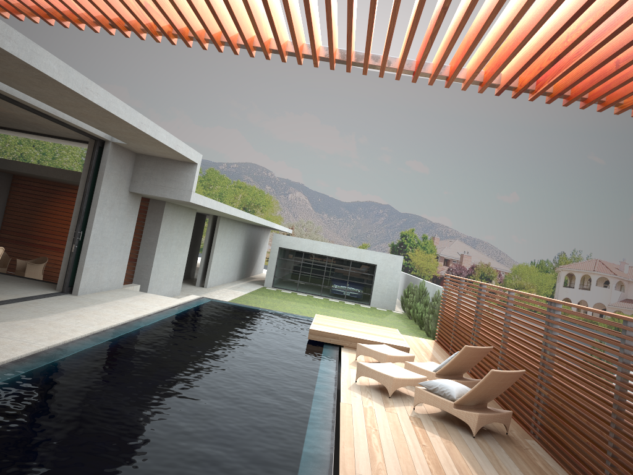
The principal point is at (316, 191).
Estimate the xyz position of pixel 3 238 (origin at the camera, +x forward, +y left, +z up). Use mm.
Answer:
(16047, 9197, -1374)

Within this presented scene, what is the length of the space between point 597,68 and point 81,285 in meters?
10.9

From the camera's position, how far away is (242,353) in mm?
8668

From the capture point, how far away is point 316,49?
345 cm

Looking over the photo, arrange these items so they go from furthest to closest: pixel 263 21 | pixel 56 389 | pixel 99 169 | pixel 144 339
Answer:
pixel 99 169 → pixel 144 339 → pixel 56 389 → pixel 263 21

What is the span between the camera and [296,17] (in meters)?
3.13

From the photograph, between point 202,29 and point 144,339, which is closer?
point 202,29

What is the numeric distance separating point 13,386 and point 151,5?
422 centimetres

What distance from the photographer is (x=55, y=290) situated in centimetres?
1119

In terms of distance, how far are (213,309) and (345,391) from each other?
234 inches

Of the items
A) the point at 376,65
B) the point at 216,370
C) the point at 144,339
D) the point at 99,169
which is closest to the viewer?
the point at 376,65

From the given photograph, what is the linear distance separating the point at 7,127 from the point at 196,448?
1035cm

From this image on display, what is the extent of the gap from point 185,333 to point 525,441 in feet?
18.3

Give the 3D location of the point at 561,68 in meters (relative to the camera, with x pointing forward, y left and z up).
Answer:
(3.09, -1.39, 0.69)

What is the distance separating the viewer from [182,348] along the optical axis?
830 cm

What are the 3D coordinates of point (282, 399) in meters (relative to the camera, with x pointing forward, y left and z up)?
(6.60, 0.41, -2.51)

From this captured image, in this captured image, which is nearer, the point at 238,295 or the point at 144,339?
the point at 144,339

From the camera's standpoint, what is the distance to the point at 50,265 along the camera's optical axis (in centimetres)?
1588

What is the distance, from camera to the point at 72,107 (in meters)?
8.25

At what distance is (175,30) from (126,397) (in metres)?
3.97

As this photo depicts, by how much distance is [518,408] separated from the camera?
744 cm

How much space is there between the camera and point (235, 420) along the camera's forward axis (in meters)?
5.58

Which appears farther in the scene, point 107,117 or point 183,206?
point 183,206
